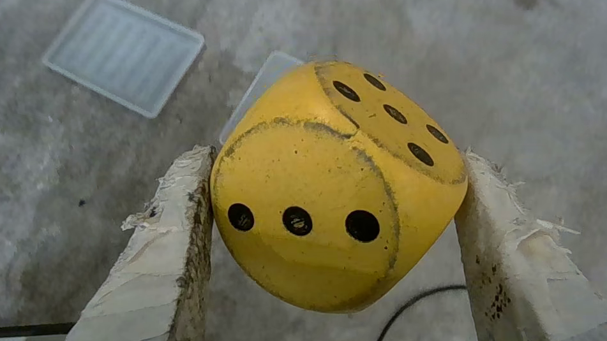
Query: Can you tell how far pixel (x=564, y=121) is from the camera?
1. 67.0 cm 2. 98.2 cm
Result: 1. 67.0 cm
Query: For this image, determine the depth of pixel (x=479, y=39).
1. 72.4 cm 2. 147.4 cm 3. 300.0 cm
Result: 1. 72.4 cm
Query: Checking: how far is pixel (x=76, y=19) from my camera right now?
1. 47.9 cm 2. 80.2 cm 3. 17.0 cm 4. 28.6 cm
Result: 2. 80.2 cm
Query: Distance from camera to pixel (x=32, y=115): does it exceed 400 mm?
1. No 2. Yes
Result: 2. Yes
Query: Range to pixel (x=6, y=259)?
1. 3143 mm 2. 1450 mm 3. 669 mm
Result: 3. 669 mm
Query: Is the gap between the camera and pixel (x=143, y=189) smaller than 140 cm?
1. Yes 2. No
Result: 1. Yes
